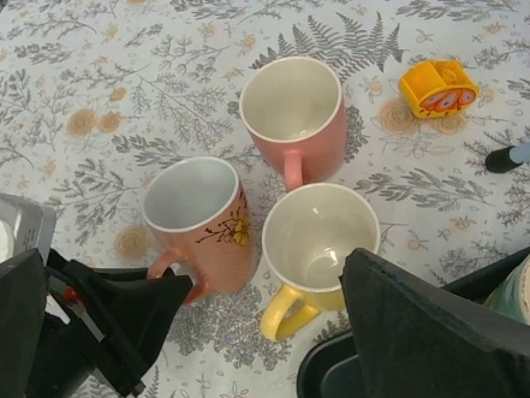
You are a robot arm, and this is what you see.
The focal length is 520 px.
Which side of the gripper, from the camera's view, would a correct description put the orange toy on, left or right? right
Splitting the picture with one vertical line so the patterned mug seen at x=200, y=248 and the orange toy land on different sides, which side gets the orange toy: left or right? right
